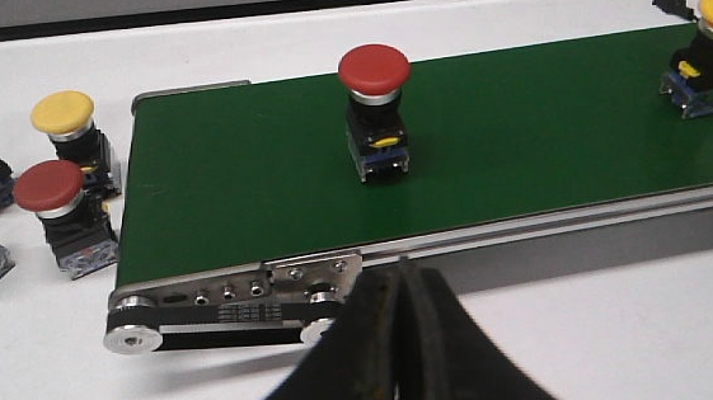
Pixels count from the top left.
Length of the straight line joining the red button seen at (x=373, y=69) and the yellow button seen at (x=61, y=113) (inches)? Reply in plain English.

Estimated: 8.7 in.

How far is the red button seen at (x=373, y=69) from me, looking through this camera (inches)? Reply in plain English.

Looks like 12.7 in.

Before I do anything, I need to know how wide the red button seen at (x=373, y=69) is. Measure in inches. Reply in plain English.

1.5 in

